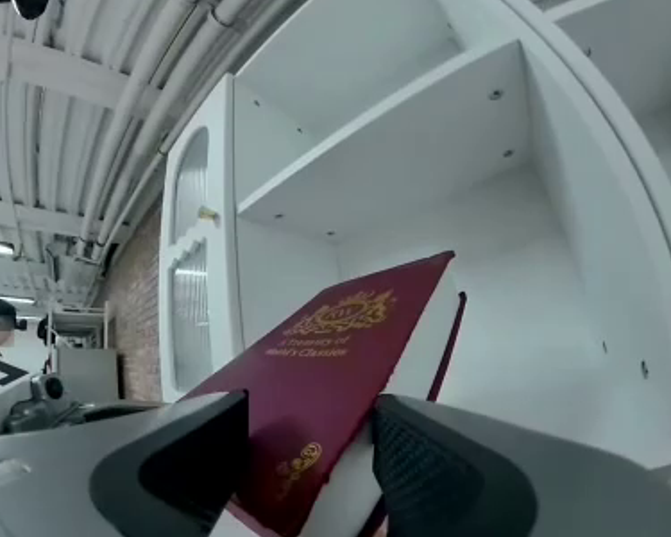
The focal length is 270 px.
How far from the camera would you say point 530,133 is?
0.934 feet

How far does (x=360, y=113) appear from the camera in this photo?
1.789 ft

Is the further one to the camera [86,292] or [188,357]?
[86,292]

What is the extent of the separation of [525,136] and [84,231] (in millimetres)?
2887

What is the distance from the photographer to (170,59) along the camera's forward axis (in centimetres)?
105.7

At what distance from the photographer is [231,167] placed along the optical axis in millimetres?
394

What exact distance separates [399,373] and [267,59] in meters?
0.57

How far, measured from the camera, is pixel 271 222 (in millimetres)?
414

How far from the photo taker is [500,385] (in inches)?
13.75

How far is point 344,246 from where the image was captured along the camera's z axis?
1.781 ft

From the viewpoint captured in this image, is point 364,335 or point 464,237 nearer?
point 364,335

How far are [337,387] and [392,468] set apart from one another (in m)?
0.04

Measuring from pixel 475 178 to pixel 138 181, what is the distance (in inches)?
77.22

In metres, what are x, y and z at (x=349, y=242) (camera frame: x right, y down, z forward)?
(0.029, -0.052, 0.536)

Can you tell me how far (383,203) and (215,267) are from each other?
273mm

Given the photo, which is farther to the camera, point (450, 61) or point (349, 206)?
point (349, 206)

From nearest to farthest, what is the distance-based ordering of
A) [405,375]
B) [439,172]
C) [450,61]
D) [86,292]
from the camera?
[405,375], [450,61], [439,172], [86,292]

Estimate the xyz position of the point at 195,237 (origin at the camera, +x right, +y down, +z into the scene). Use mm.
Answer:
(-232, -53, 414)

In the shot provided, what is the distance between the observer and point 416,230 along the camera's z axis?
1.504ft

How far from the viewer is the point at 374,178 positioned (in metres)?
0.35

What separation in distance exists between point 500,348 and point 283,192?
1.234ft

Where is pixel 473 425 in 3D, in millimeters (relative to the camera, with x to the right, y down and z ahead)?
(39, 43, 65)

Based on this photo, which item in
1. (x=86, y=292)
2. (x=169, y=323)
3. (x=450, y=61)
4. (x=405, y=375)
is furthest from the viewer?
(x=86, y=292)
